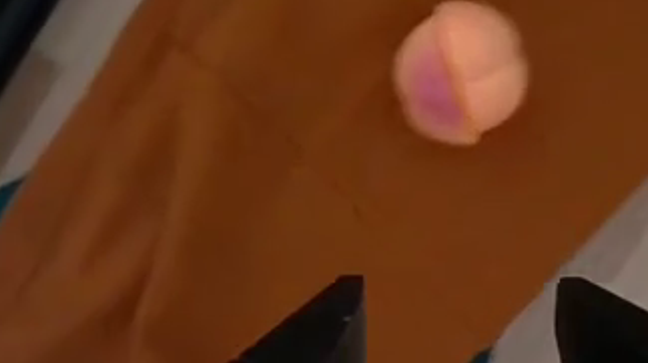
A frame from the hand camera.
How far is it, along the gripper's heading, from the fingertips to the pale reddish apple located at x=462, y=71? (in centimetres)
Around 14.9 cm.
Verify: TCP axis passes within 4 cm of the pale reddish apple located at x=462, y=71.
Yep.
